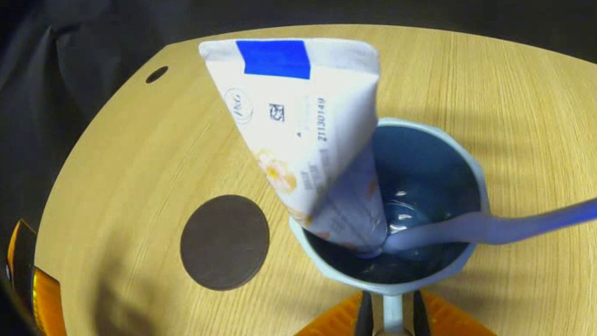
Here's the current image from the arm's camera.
Which of pixel [191, 242] and pixel [161, 103] is at the front, depth-wise? -> pixel [191, 242]
I'd like the distance from the camera to pixel [533, 32]. [mm] Roughly is fine. -> 256
Would pixel [590, 118] be more than 100 mm from the camera in this shot? -> Yep.
Would you say pixel [176, 67] is behind pixel [171, 303], depth-wise, from the camera's view? -> Yep.
How far away does pixel [586, 153] sit from the point where this was shot, in mm? Roughly is fine. -> 171
If I drew a straight line from pixel [590, 118] to pixel [171, 303], how long would it be, in mm? Roughly is fine. -> 525
